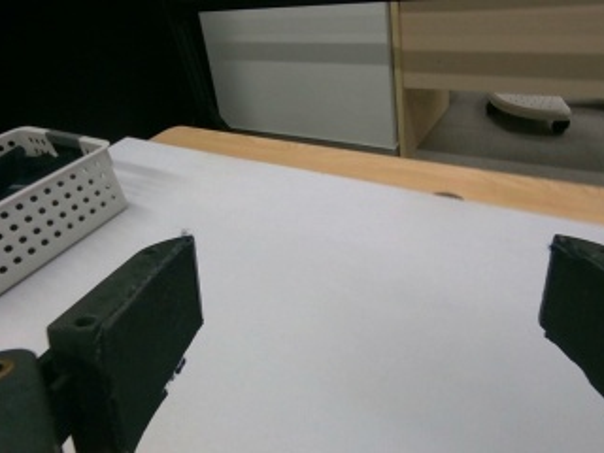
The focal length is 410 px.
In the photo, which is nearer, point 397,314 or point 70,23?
point 397,314

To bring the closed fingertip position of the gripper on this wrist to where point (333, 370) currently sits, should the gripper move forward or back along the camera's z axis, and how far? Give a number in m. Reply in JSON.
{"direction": "forward", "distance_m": 0.175}

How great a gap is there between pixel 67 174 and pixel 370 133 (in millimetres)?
1330

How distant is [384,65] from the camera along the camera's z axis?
1.433 m

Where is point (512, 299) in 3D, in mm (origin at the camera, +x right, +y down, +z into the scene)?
(162, 56, 302)

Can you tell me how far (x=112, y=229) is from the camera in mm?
496

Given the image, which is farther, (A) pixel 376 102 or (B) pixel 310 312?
(A) pixel 376 102

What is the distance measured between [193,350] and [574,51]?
4.430 ft

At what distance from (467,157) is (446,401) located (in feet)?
4.868

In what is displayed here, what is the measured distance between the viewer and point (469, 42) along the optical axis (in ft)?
4.174

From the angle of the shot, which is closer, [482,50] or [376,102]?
[482,50]

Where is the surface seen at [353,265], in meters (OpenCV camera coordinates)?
(0.048, 0.035, 0.368)

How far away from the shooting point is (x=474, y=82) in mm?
1333

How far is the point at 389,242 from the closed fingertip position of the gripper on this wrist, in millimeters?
279

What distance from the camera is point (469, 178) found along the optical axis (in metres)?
0.477

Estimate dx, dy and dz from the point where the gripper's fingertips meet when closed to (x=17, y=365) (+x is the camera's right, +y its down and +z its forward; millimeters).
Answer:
(-59, 14, -49)

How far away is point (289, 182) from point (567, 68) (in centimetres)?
113.8

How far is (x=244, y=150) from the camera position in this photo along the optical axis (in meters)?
0.647

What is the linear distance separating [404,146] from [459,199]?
1209 millimetres

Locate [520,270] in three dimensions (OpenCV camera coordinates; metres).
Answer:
(0.179, 0.036, 0.323)

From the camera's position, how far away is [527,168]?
1.433m

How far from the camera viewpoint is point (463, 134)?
172.2cm

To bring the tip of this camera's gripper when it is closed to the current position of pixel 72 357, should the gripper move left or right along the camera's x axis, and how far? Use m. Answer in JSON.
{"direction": "left", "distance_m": 0.052}

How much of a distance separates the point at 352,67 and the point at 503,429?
146.1 centimetres

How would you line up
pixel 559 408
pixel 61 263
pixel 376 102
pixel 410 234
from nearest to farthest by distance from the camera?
pixel 559 408, pixel 410 234, pixel 61 263, pixel 376 102

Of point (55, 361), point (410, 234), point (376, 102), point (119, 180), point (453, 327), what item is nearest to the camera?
point (55, 361)

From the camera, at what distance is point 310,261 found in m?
0.384
